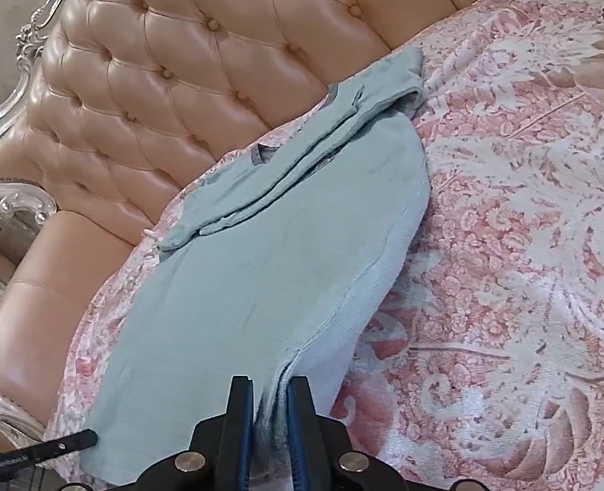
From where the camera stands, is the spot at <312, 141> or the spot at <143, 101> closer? The spot at <312, 141>
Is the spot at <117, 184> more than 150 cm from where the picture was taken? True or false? False
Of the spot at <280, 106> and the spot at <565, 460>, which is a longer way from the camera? The spot at <280, 106>
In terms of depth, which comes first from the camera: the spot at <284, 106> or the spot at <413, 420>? The spot at <413, 420>
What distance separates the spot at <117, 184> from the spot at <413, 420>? 85.3 cm
